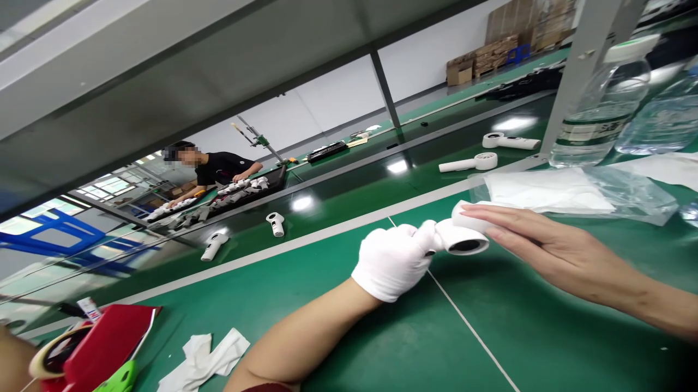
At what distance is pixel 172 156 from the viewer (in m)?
1.43

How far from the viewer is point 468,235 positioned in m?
0.18

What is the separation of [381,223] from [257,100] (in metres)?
0.98

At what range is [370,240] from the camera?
214 millimetres

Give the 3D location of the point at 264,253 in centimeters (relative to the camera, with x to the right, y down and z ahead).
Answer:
(-19.8, 19.3, 42.9)

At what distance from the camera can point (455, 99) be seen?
1160 mm

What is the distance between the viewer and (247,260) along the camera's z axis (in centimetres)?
43.2

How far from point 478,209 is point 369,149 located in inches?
37.62

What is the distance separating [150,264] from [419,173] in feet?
10.35

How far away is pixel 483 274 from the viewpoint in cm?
23.5

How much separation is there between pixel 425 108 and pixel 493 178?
3.919 feet

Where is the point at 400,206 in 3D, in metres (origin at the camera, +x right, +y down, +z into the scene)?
(0.138, 0.035, 0.414)

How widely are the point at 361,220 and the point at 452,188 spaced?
0.24m

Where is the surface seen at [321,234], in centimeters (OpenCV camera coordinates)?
(-5.7, 12.9, 42.8)

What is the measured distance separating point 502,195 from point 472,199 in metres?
0.05

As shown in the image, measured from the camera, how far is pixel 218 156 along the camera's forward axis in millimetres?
1563

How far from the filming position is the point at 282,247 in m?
0.43

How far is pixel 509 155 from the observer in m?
0.45
